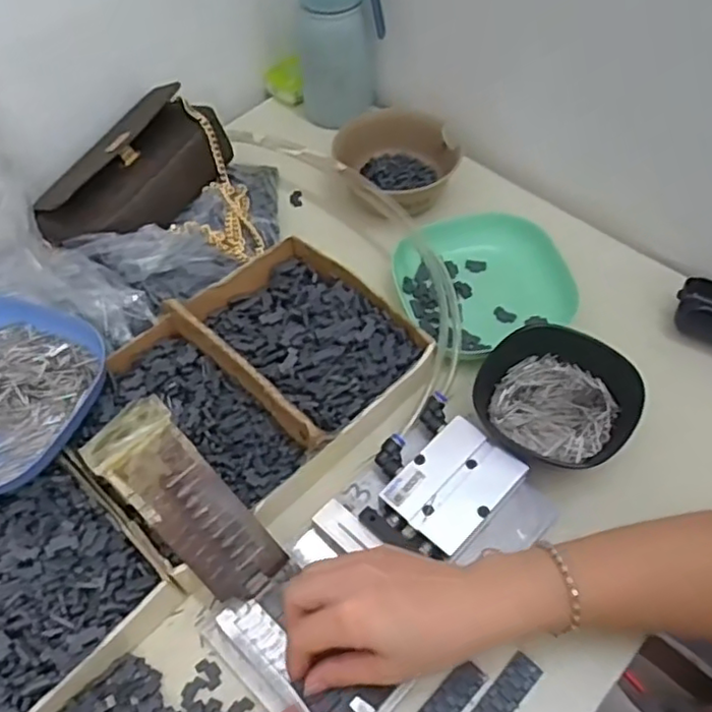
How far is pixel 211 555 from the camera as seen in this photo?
401 mm

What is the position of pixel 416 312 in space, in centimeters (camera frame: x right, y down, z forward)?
(5.0, -3.5, 55.0)

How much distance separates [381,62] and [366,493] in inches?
17.98

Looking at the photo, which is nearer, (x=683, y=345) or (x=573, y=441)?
(x=573, y=441)

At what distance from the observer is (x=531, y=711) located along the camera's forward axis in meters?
0.38

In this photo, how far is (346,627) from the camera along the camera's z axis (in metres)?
0.34

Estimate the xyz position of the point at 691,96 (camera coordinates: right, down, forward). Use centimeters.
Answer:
(20.9, -16.2, 41.4)

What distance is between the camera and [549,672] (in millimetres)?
391

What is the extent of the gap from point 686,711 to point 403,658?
707mm

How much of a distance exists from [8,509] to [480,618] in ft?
1.03

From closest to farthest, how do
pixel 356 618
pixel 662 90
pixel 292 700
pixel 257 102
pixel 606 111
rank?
pixel 356 618 → pixel 292 700 → pixel 662 90 → pixel 606 111 → pixel 257 102

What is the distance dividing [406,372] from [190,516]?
180 mm

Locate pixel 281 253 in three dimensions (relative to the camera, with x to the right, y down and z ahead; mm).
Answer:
(-62, -85, 556)

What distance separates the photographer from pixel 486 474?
1.436 ft

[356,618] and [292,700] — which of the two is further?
[292,700]

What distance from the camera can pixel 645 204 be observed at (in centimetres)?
52.5

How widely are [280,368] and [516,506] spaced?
19.7 cm

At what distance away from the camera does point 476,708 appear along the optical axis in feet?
1.26

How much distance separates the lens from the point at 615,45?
0.47 metres

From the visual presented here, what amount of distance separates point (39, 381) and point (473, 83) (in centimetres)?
45.4

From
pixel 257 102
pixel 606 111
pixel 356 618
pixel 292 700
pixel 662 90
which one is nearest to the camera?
pixel 356 618

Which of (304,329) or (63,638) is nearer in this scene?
(63,638)

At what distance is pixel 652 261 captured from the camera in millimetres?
547
